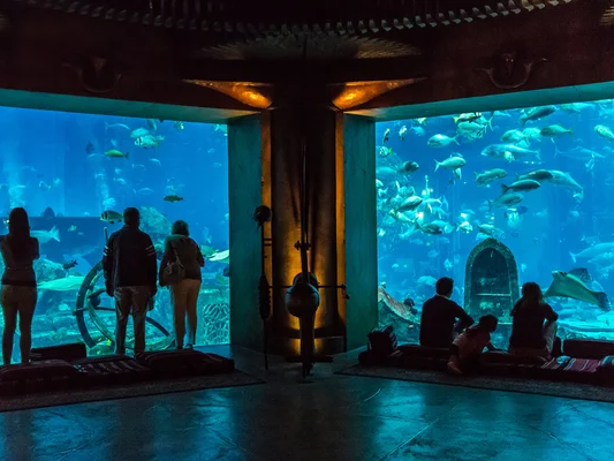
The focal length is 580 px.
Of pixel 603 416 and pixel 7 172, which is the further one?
pixel 7 172

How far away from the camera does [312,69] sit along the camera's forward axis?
26.1ft

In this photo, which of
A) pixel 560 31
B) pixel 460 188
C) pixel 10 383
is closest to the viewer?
pixel 10 383

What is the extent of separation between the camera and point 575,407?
4826mm

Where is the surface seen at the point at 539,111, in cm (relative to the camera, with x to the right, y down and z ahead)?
(563, -289, 1423)

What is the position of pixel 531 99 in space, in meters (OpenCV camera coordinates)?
(2.99, -1.74, 7.82)

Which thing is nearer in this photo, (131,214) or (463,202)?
(131,214)

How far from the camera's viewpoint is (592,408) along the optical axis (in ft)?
15.7

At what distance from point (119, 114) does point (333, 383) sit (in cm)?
519

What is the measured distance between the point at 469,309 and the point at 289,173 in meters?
5.47

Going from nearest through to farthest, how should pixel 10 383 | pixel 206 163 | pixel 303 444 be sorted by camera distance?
pixel 303 444 → pixel 10 383 → pixel 206 163

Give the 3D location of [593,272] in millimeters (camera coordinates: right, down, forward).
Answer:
(26604, 3902, 54678)

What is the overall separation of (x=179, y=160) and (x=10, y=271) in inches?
2762

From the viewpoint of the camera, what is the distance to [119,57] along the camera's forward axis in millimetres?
7462

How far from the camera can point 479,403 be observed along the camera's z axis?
4.98m

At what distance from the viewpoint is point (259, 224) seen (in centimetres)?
723

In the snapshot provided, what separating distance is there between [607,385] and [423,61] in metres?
4.53

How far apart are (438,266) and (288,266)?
50.1m

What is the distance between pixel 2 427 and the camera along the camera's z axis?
4.35 meters

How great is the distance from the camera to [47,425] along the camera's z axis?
173 inches

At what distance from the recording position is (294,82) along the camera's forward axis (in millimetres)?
7955

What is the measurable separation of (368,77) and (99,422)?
5.47 meters

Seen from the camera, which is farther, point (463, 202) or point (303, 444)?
point (463, 202)
